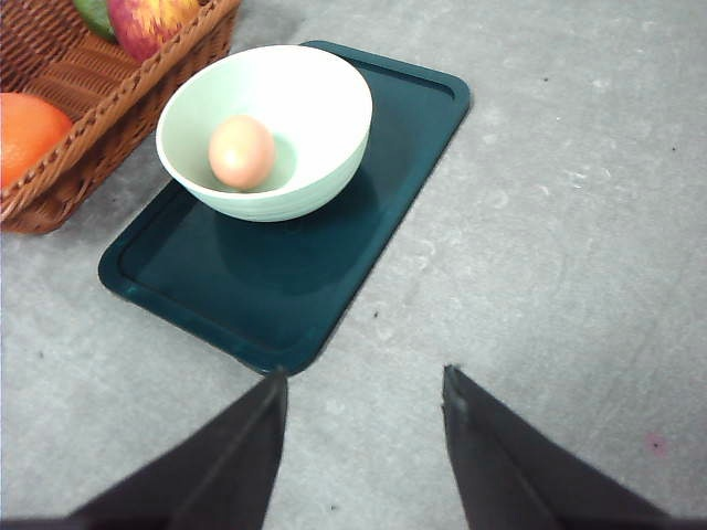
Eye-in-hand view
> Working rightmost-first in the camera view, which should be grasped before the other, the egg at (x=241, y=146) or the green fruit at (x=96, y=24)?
the egg
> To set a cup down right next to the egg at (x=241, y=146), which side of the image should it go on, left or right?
left
